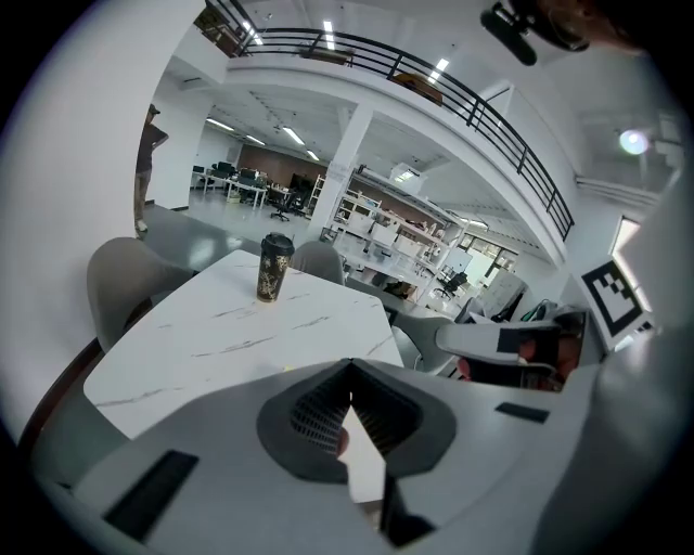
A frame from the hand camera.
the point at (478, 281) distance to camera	456 cm
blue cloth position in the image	no blue cloth visible
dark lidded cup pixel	(275, 266)
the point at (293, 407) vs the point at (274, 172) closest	the point at (293, 407)
